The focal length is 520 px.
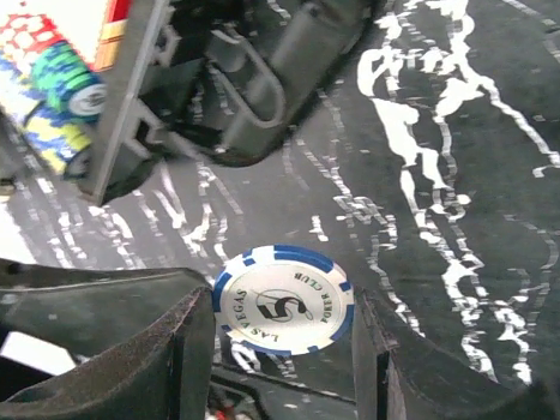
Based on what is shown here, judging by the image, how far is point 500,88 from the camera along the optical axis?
189mm

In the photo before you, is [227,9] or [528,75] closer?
[528,75]

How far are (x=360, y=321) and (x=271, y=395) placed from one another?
0.336 metres

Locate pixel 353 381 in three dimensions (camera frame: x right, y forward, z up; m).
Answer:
(0.013, 0.088, -0.030)

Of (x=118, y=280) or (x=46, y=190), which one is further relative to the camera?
(x=46, y=190)

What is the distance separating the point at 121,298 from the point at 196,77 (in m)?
0.143

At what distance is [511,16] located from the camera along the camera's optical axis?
0.579ft

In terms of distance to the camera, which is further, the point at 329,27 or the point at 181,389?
the point at 329,27

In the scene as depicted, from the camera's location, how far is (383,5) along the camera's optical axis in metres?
0.206

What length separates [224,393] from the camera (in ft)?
1.514

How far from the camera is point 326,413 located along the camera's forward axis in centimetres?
37.8

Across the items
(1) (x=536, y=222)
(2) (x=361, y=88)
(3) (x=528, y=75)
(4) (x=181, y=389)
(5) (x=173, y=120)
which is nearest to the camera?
(4) (x=181, y=389)

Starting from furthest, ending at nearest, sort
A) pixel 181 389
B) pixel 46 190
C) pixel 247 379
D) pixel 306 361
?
pixel 46 190 > pixel 247 379 > pixel 306 361 > pixel 181 389

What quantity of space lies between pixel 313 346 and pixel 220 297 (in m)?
0.032

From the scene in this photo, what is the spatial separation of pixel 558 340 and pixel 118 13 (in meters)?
0.237

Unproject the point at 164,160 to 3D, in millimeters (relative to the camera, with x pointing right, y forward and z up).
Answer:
(-78, 361, 33)

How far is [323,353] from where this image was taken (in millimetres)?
342

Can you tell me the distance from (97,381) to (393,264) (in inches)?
8.02

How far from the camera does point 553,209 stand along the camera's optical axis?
0.195 m

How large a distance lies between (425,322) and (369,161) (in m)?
0.091

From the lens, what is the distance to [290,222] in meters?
0.303

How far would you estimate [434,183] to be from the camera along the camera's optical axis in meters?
0.226

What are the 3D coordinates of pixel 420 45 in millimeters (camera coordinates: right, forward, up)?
(55, 203, 64)
